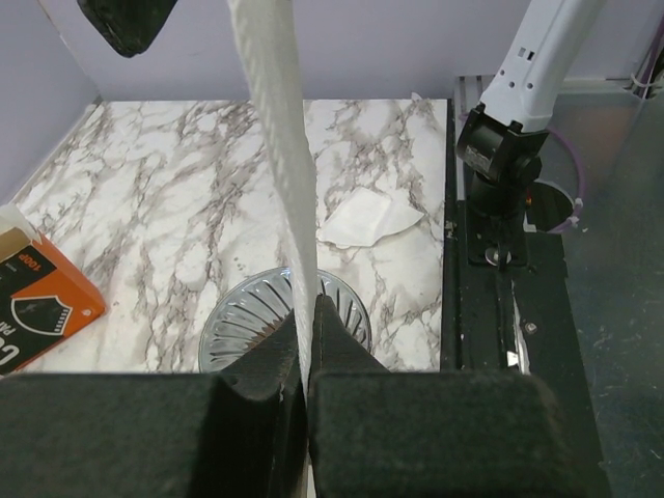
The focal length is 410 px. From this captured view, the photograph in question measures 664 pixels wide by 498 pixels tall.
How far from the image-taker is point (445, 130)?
0.66 m

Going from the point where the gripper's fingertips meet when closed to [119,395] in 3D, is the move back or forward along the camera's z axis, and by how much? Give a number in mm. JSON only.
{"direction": "back", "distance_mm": 116}

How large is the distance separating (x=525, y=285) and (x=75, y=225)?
2.158ft

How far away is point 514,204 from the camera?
0.51 m

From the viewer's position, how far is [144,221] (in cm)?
62.0

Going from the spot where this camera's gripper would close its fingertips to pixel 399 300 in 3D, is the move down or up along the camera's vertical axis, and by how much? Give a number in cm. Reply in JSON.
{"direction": "down", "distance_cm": 3.7}

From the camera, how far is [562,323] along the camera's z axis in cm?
44.5

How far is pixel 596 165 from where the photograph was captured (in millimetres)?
578

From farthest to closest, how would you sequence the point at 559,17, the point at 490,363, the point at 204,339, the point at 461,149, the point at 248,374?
the point at 461,149 → the point at 490,363 → the point at 559,17 → the point at 204,339 → the point at 248,374

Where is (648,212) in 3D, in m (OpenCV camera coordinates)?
(0.405, -0.054, 0.519)

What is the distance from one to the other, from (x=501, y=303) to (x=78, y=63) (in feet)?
3.02

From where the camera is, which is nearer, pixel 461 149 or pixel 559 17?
pixel 559 17

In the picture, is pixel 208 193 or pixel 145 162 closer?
pixel 208 193

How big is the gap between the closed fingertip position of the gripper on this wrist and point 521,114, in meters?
0.36

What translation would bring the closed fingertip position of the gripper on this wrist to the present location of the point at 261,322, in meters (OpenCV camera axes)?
(-0.047, 0.031, 0.150)

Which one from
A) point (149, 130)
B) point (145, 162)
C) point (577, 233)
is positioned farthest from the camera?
point (149, 130)

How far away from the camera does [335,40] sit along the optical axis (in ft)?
2.33

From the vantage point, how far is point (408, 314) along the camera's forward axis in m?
0.47

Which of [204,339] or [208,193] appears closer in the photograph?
[204,339]

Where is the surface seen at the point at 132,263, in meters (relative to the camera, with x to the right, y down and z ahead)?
(-0.288, 0.013, 0.574)

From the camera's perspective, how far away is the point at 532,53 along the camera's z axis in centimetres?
38.6

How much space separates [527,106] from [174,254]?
476 millimetres

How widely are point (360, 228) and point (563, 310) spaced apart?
26.5cm

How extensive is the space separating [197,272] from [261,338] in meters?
0.28

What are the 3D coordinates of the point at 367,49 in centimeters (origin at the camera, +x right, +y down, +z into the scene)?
(5.7, -36.1, 71.4)

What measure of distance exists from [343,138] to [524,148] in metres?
0.33

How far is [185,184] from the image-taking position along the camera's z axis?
0.66m
